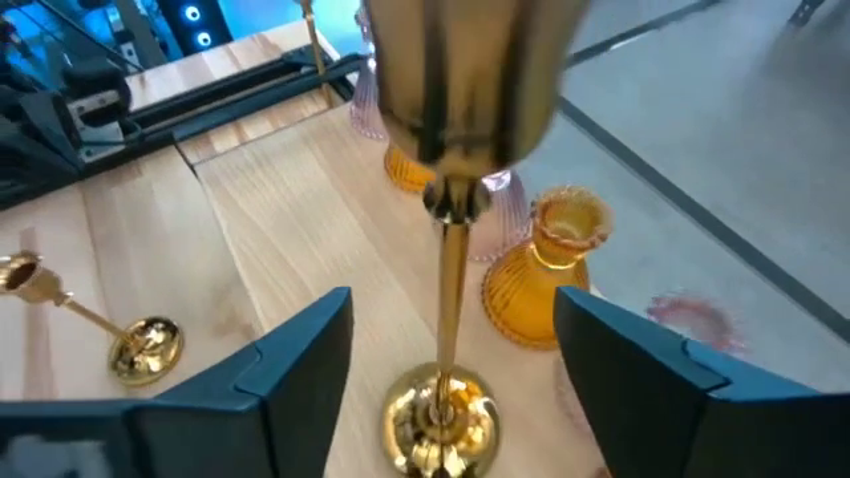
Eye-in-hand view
1. To make more packing room between the gripper and the gold candlestick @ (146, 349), which direction should the gold candlestick be pushed, as seen from the camera, left or right?
Left
2. Suppose a robot must pull the gold candlestick, not push it, so it lines up with the image centre. Which side of the gold candlestick should the gripper hold, right or left?
Right
